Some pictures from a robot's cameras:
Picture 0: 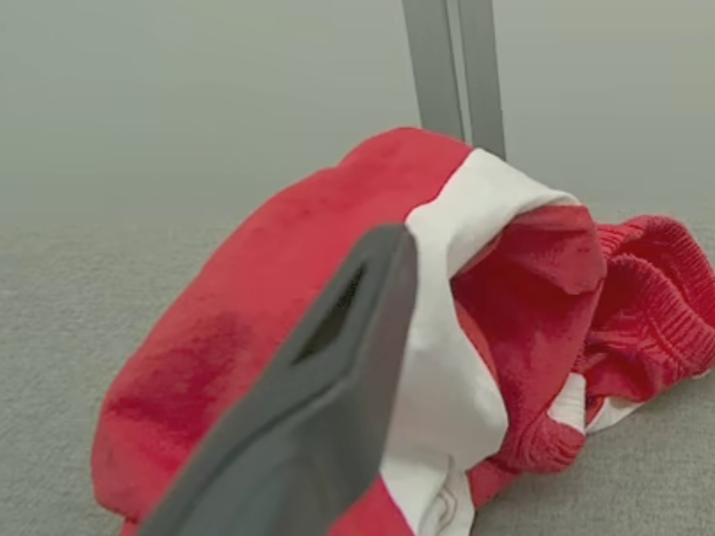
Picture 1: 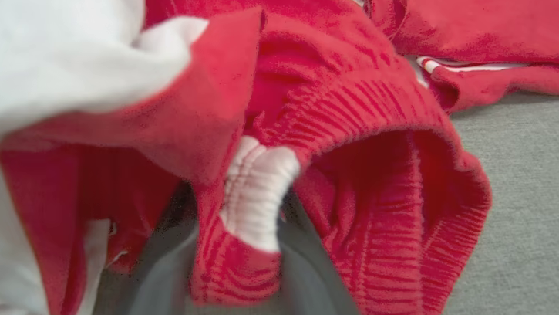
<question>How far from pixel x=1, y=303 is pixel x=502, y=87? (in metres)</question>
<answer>0.244</answer>
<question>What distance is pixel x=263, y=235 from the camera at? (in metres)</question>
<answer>0.074</answer>
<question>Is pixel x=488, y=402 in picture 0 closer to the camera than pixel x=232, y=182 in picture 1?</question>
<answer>No</answer>
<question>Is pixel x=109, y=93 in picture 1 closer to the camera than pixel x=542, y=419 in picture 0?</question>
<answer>Yes</answer>
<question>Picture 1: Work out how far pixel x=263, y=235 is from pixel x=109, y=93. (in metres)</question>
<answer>0.039</answer>
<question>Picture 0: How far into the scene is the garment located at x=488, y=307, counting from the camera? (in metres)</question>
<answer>0.260</answer>
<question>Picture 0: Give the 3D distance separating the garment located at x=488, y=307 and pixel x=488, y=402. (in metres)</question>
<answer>0.031</answer>
